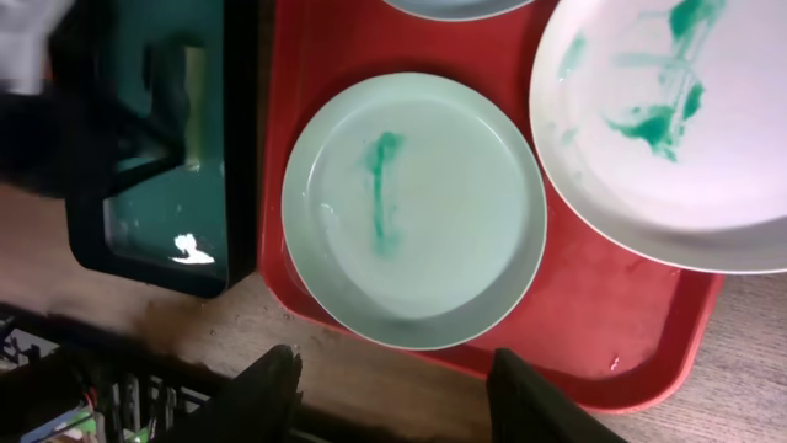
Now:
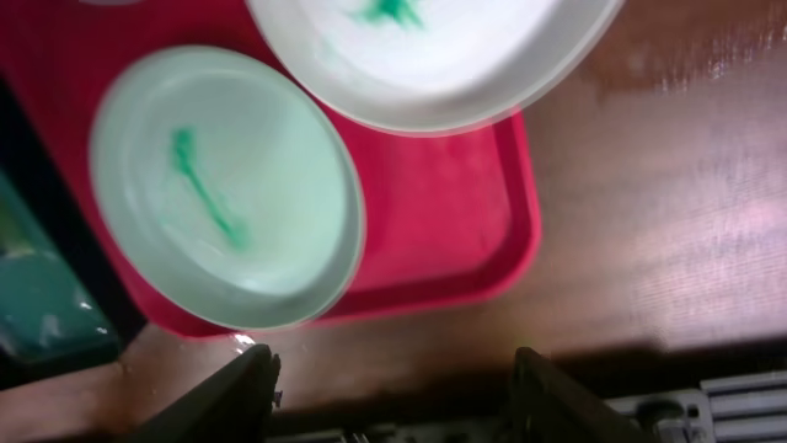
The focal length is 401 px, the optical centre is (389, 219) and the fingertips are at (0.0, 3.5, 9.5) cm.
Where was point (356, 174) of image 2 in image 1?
[543, 251]
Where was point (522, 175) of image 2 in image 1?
[694, 326]
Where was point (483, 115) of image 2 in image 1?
[687, 259]
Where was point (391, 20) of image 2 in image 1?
[645, 144]
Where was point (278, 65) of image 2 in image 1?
[526, 131]
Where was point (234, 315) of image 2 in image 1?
[341, 309]
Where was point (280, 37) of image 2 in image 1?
[539, 111]
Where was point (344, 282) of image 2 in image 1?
[472, 337]
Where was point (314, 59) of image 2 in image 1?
[555, 140]
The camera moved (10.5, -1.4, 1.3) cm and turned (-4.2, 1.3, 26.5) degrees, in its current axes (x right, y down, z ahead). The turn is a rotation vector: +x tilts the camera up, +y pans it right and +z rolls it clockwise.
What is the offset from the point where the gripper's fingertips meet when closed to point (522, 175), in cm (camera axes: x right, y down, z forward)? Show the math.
Match in image 1: (694, 326)
Lens distortion: small
Without the rotation = (694, 326) rotated by (4.2, -1.3, -26.5) degrees = (688, 153)
Disparity in x = 688 − 522 = 166 px
Pixels from centre = 688 − 389 = 299 px
Depth = (focal length × move right − pixels from centre × move ahead) / disparity = (401 × 10.5 − 299 × 1.3) / 166 = (4210.5 − 388.7) / 166 = 3821.8 / 166 = 23.0 cm
Right of the camera = (x − centre x) × depth / focal length = (522 − 389) × 23.0 / 401 = 7.6 cm
Down from the camera = (y − centre y) × depth / focal length = (175 − 219) × 23.0 / 401 = -2.5 cm
Offset = (right, down, depth) − fingertips = (7.6, -2.5, 23.0) − (0.0, 3.5, 9.5) = (7.6, -6.0, 13.5) cm
If I closed now, would that point be between the fingertips? no
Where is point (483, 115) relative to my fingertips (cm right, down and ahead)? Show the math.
Match in image 1: (687, 259)
Lens distortion: small
Without the rotation = (687, 259) rotated by (4.2, -1.3, -26.5) degrees = (656, 96)
Disparity in x = 656 − 483 = 173 px
Pixels from centre = 656 − 389 = 267 px
Depth = (focal length × move right − pixels from centre × move ahead) / disparity = (401 × 10.5 − 267 × 1.3) / 173 = (4210.5 − 347.1) / 173 = 3863.4 / 173 = 22.3 cm
Right of the camera = (x − centre x) × depth / focal length = (483 − 389) × 22.3 / 401 = 5.2 cm
Down from the camera = (y − centre y) × depth / focal length = (115 − 219) × 22.3 / 401 = -5.8 cm
Offset = (right, down, depth) − fingertips = (5.2, -5.8, 22.3) − (0.0, 3.5, 9.5) = (5.2, -9.3, 12.8) cm
If I closed now, would that point be between the fingertips? no
